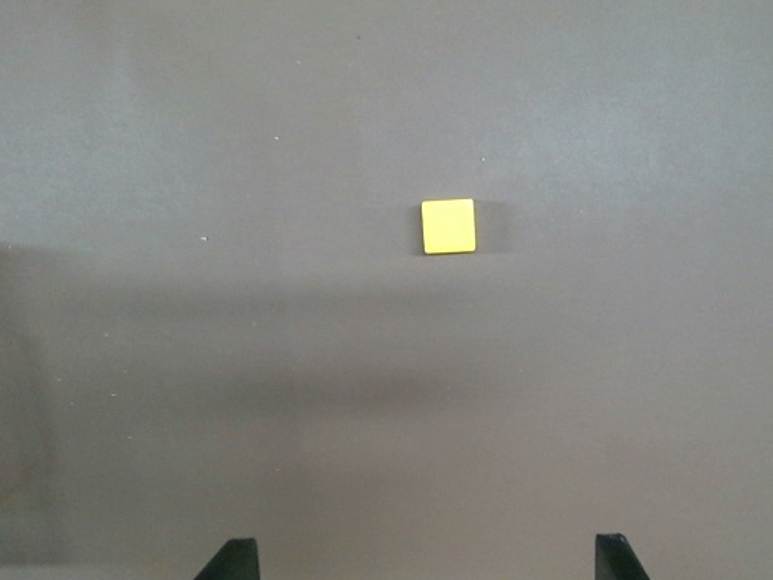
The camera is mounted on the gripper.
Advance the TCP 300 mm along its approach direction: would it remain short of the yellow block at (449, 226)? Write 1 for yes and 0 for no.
1
